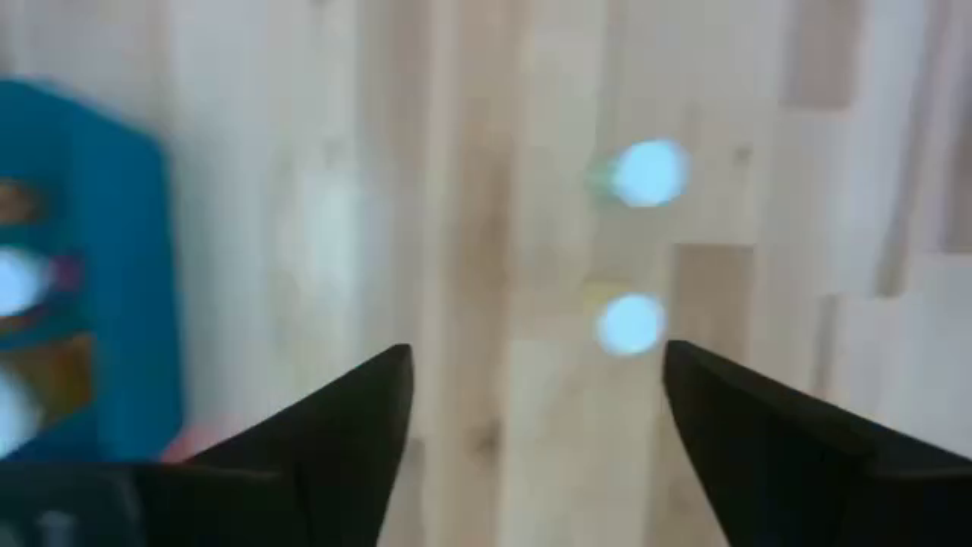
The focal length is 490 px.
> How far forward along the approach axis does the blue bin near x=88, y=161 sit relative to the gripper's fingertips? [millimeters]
Roughly 107 mm ahead of the tips.
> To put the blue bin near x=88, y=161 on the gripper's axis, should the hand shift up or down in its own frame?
The gripper should go up.
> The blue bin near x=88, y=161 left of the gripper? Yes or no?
yes
